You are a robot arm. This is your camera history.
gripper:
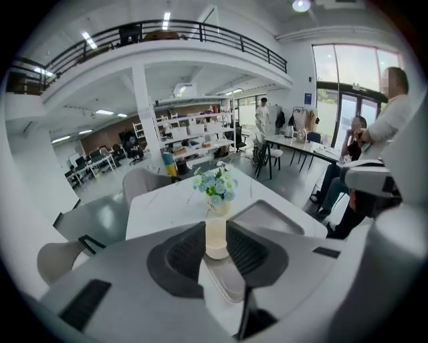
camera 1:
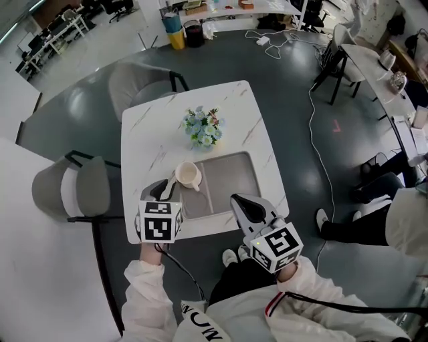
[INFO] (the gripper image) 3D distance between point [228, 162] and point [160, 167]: 1.7 m
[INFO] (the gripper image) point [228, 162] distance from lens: 2.6 m
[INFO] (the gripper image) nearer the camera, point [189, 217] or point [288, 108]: Point [189, 217]
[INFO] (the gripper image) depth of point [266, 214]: 0.4 m
